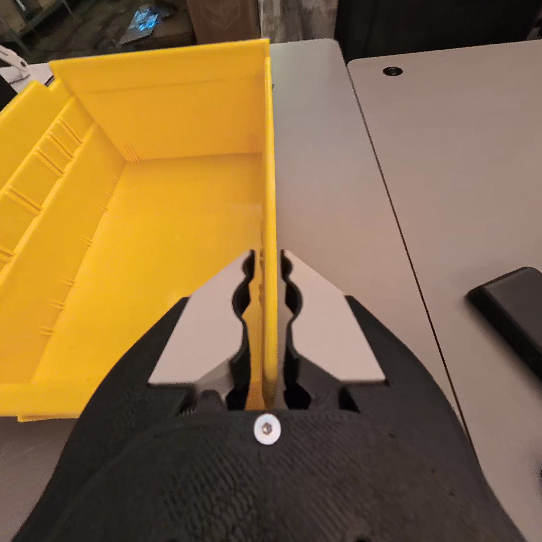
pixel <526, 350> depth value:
19 centimetres
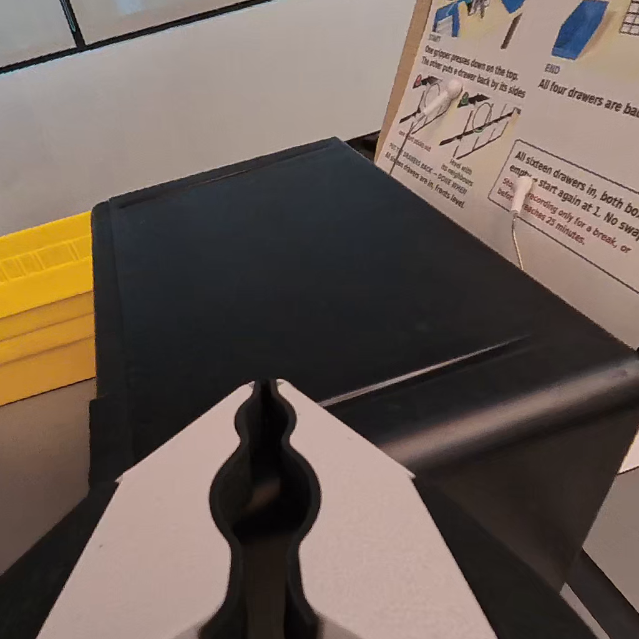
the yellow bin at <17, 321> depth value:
46 centimetres
